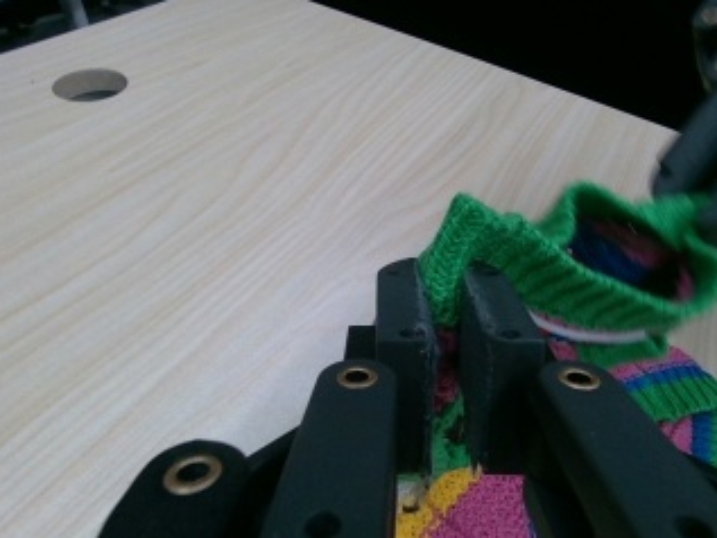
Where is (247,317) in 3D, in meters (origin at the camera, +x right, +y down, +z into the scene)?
(-0.053, 0.023, 0.240)

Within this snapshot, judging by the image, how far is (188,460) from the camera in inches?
2.38

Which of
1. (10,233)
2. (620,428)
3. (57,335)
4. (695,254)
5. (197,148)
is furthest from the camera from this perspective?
(197,148)

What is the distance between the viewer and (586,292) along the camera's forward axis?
0.104m

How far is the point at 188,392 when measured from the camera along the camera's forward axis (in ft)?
0.697

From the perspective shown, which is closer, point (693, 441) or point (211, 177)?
point (693, 441)

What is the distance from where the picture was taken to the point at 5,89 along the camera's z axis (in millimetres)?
359

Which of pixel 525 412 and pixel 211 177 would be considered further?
pixel 211 177

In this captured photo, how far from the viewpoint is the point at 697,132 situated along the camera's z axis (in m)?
0.124

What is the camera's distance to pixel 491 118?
0.377 m

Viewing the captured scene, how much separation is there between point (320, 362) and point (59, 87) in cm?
30.6

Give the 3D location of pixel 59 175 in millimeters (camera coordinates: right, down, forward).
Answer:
(-177, -56, 301)

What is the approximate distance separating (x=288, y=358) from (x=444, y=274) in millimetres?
137

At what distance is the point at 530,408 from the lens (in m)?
0.073

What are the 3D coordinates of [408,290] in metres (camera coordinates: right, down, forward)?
(0.010, 0.004, 0.096)

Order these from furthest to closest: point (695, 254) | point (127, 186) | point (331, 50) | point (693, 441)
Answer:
point (331, 50)
point (127, 186)
point (693, 441)
point (695, 254)

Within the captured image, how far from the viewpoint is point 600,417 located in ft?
0.199

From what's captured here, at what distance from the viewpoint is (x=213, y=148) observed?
32.8 cm

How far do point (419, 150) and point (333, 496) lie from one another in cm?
31.4

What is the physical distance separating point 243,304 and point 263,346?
28 mm

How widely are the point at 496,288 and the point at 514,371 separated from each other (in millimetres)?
21

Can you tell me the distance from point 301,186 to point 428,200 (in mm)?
80
